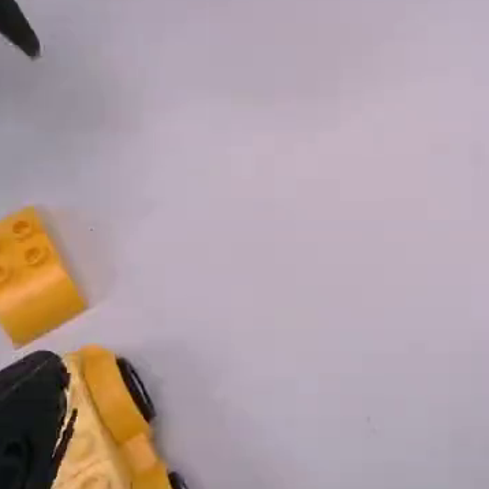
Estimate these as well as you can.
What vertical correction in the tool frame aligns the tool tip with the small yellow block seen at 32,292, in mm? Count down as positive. 67
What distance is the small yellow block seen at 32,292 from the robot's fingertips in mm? 178
